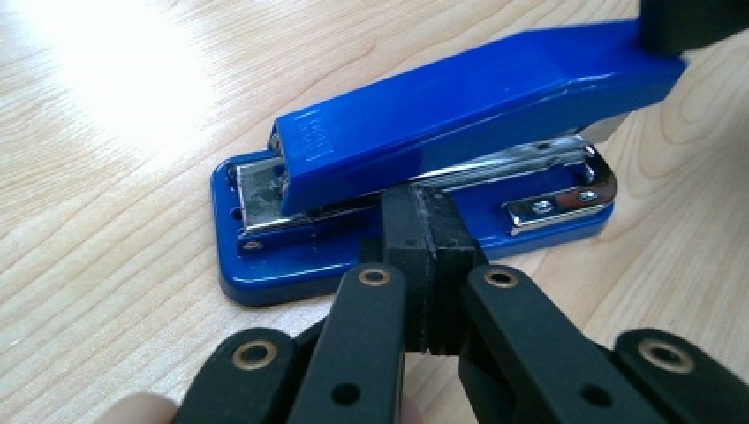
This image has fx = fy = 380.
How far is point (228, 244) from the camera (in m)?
0.107
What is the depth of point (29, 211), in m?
0.118
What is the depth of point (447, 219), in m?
0.073
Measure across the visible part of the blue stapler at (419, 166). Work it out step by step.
Actual size ≈ 13.2 cm
Edges: (215, 214), (625, 118)
Size in pixels = √((625 − 215)² + (214 − 118)²) = 421 px
